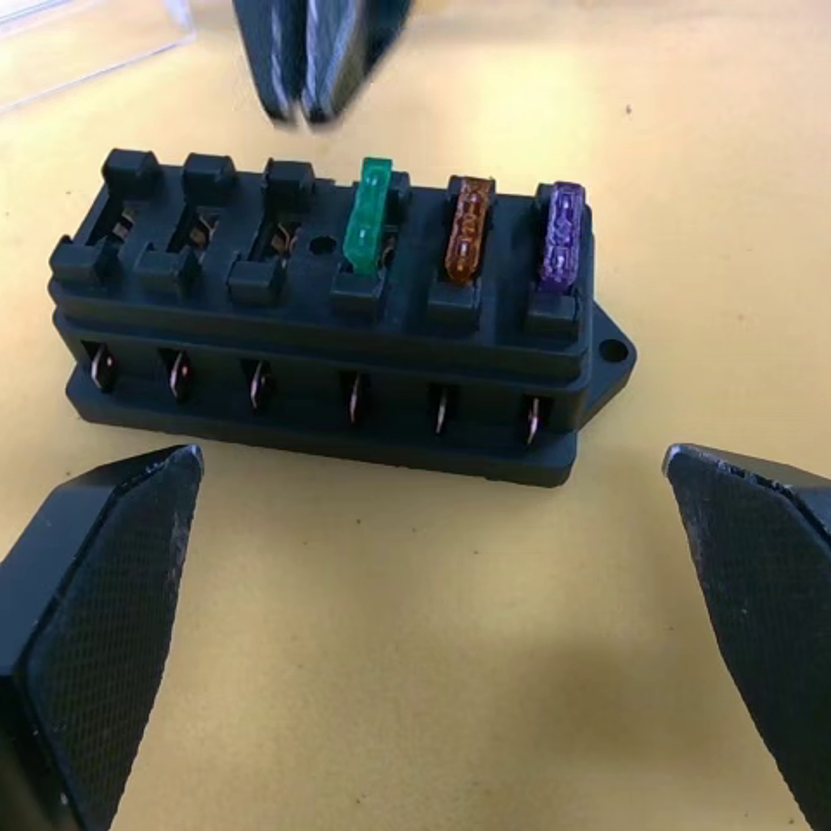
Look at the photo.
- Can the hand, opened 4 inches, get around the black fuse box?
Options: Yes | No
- Yes
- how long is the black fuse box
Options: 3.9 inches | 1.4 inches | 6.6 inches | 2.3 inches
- 3.9 inches
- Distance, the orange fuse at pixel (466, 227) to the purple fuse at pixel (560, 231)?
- 0.6 inches.
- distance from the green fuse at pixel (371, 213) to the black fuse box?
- 0.8 inches.
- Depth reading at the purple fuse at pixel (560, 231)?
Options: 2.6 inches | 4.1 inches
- 4.1 inches
